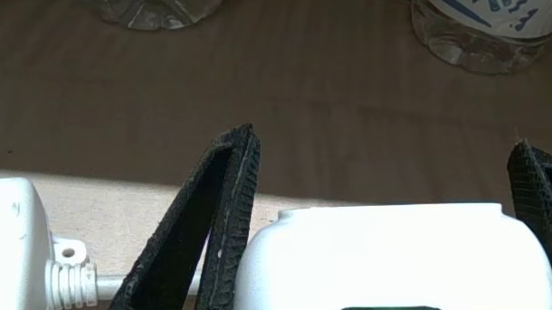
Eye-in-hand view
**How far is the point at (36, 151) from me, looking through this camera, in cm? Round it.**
approximately 23 centimetres

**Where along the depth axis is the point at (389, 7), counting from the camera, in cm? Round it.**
approximately 32 centimetres

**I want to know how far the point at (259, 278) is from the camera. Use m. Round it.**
approximately 0.08 metres

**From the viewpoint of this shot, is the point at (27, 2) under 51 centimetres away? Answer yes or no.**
yes

